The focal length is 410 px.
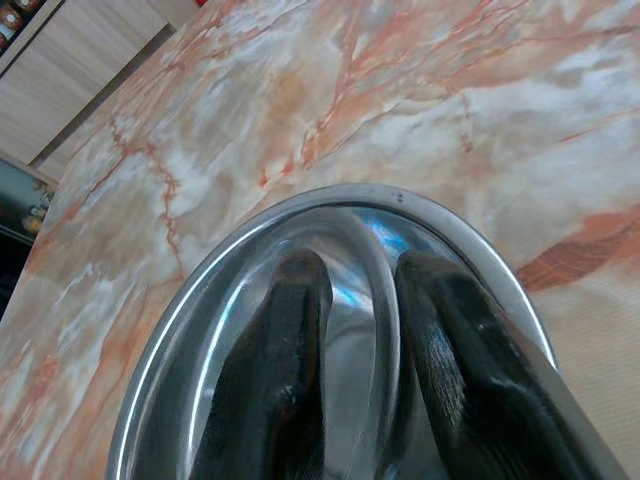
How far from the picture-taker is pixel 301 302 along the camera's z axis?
7.3 centimetres

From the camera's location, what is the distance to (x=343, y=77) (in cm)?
30.6

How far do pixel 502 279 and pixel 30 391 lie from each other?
40.9 centimetres

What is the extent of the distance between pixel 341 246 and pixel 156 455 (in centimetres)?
10.7

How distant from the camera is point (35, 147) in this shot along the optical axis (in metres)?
1.013

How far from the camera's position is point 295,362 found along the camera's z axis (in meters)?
0.062

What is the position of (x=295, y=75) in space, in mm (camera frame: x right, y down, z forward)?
(-22, -143, 356)

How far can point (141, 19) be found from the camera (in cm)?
85.1

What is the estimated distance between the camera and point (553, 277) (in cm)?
14.7

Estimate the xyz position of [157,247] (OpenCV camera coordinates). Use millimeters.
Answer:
(-141, 9, 348)

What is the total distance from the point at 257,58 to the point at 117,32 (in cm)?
61.8

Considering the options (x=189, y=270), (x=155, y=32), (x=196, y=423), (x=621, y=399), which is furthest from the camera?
(x=155, y=32)

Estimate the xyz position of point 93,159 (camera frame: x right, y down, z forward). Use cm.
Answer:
(-35.5, -12.2, 62.8)

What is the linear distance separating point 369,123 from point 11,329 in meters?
0.475

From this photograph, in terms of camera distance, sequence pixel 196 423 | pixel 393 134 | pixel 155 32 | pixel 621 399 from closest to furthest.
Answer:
pixel 621 399
pixel 196 423
pixel 393 134
pixel 155 32

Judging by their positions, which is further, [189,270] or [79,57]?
[79,57]

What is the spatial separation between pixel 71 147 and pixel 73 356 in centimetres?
87.5

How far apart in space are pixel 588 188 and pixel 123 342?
1.008ft

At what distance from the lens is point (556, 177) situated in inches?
6.53

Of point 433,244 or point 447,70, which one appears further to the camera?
point 447,70

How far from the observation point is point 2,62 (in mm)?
866

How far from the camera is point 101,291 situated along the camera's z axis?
37.0cm

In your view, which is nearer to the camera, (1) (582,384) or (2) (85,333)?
(1) (582,384)
